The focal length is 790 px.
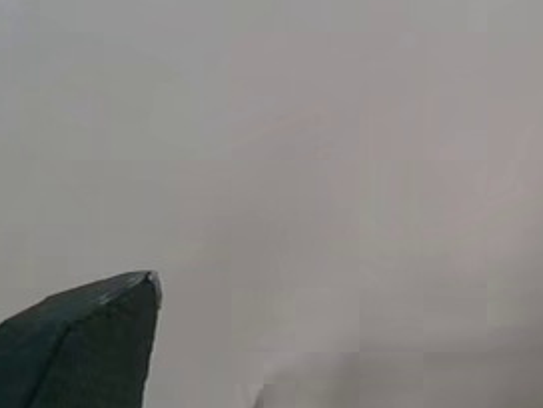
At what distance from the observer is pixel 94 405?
0.081m

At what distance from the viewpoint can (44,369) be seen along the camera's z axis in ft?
0.234

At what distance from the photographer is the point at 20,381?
7.0 centimetres

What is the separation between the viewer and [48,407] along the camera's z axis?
7.0 cm

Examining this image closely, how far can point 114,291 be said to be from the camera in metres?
0.091

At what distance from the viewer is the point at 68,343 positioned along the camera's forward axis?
76mm
